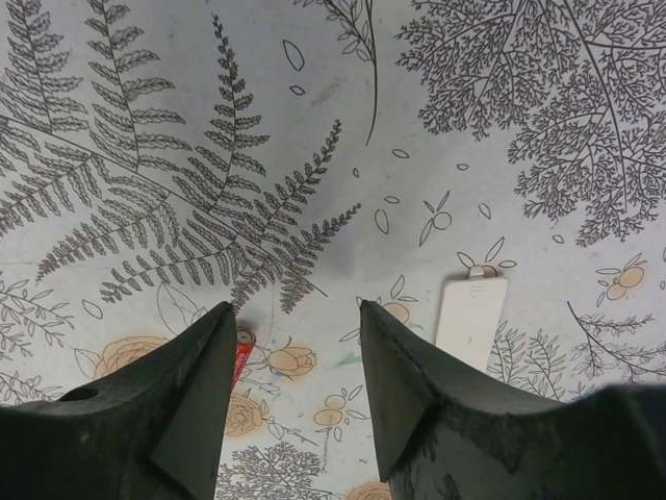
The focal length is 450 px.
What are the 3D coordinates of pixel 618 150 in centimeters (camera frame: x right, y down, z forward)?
(9.3, -3.2, 15.3)

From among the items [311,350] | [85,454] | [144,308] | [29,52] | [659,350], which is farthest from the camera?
[659,350]

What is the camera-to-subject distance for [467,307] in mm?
174

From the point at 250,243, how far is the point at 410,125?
63mm

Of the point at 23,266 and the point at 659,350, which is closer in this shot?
the point at 23,266

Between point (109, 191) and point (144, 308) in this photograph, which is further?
point (144, 308)

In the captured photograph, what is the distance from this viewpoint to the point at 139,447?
0.197 ft

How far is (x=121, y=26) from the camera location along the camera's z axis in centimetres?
11.1

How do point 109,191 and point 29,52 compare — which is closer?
point 29,52

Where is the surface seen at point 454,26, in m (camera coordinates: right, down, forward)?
(0.033, -0.061, 0.125)

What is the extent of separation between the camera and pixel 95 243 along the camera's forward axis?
0.14 metres

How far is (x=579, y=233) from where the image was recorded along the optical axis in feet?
0.55

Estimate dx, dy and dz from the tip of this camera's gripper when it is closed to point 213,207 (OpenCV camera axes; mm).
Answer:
(-26, -33, -8)

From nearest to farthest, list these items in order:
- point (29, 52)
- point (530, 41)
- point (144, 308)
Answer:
point (29, 52)
point (530, 41)
point (144, 308)

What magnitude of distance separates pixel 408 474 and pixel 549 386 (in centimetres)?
15.4

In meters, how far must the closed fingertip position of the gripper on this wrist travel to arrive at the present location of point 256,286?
0.02

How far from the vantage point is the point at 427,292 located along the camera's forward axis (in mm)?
172

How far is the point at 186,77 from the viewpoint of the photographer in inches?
4.74

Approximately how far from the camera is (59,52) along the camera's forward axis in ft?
0.37

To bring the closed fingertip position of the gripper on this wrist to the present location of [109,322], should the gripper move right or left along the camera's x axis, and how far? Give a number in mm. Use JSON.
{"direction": "left", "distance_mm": 69}

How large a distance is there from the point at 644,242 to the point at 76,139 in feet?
0.65

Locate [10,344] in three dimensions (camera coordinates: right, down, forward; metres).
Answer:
(-0.118, 0.034, 0.155)

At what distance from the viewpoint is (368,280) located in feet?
0.54

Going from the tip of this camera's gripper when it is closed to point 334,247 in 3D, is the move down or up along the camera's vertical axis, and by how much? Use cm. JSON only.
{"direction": "up", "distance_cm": 2.1}

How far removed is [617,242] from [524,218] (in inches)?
1.61

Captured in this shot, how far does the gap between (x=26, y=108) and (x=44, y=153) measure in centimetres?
1.3

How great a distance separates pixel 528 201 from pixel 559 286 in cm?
4.3
